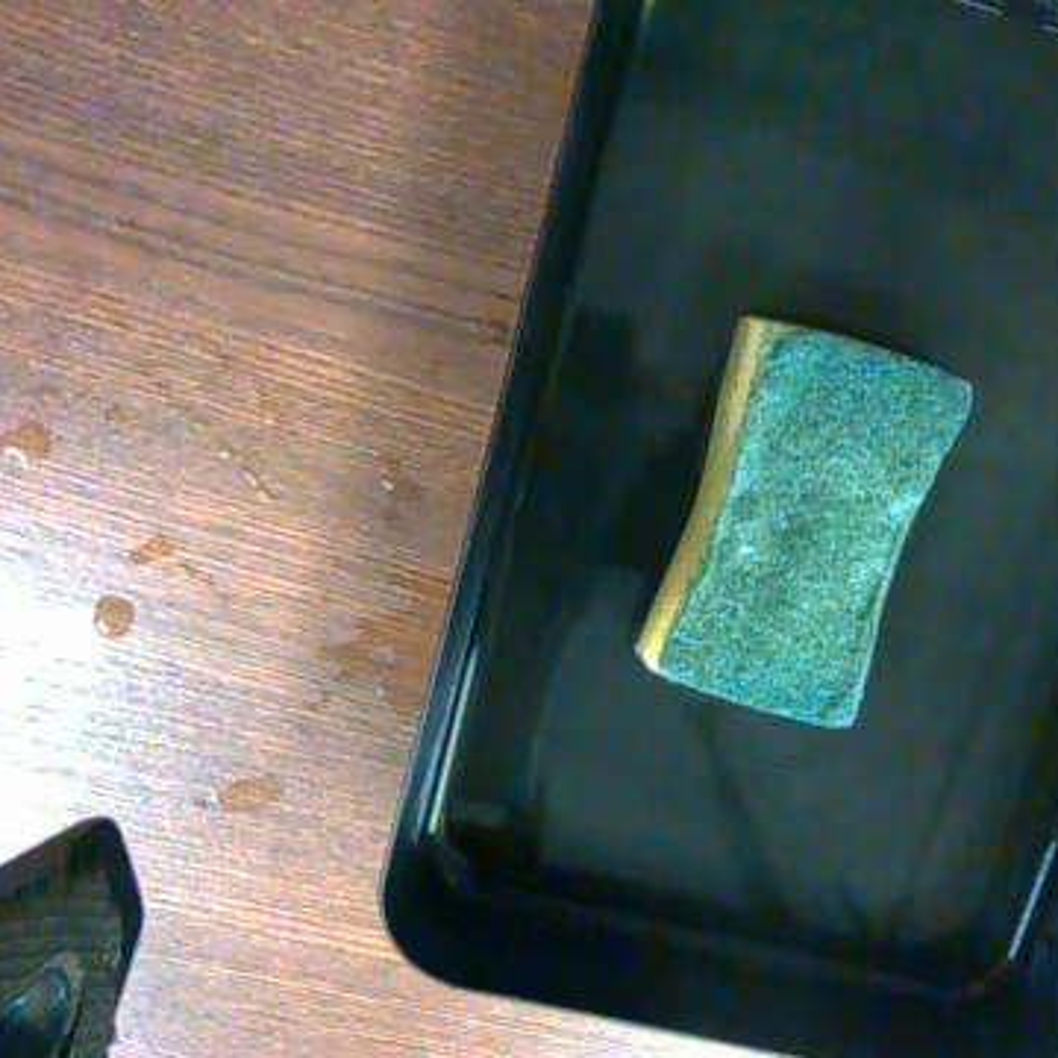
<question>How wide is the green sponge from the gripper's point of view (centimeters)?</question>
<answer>5.2cm</answer>
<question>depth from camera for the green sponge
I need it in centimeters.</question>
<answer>23.1cm</answer>
